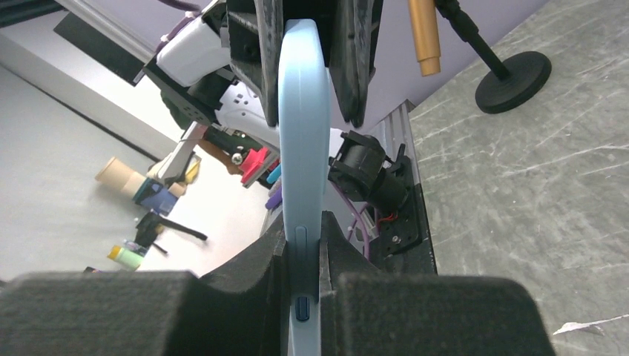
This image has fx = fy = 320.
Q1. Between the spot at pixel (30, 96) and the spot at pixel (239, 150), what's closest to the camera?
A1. spot at pixel (239, 150)

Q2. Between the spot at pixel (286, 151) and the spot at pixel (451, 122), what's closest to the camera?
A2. spot at pixel (286, 151)

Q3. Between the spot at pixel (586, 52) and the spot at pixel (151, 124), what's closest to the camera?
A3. spot at pixel (586, 52)

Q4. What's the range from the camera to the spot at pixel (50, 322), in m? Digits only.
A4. 0.030

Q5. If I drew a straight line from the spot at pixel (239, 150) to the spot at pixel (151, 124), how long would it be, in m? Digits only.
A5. 1.929

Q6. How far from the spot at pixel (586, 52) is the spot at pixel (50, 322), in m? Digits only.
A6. 0.569

